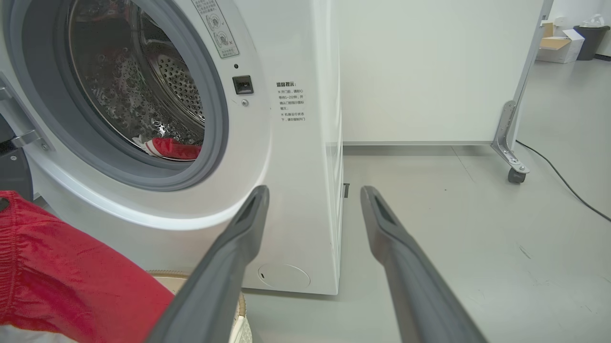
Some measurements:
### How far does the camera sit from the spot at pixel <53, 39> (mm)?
Approx. 320 mm.

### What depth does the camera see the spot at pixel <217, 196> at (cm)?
Approx. 38.0 cm.

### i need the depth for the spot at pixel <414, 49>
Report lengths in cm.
Approx. 70.1 cm.

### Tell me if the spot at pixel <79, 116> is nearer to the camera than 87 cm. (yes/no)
Yes.

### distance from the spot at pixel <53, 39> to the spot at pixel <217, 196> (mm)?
Approx. 331 mm.

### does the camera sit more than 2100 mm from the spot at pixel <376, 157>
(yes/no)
No.

